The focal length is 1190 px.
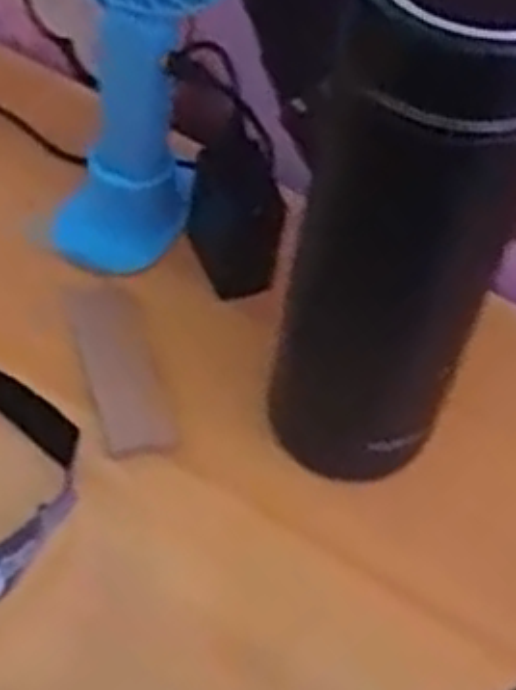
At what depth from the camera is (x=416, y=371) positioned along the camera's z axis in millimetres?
438

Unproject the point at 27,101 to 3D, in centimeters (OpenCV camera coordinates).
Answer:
(-11.9, -12.6, 61.0)

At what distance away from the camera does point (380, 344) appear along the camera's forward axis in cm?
43.3

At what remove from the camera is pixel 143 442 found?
0.470 metres

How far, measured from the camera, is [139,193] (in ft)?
1.771

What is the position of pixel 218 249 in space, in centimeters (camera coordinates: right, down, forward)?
(-1.8, -4.3, 53.6)

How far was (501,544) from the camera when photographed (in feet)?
1.567

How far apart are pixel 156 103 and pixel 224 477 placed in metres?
0.163

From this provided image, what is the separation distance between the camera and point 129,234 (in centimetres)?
54.2

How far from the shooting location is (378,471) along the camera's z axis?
0.476 m

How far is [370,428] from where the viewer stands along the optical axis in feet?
1.486

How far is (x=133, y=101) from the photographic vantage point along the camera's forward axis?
0.504 meters

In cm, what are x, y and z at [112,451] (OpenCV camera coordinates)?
(-5.7, 4.2, 46.4)
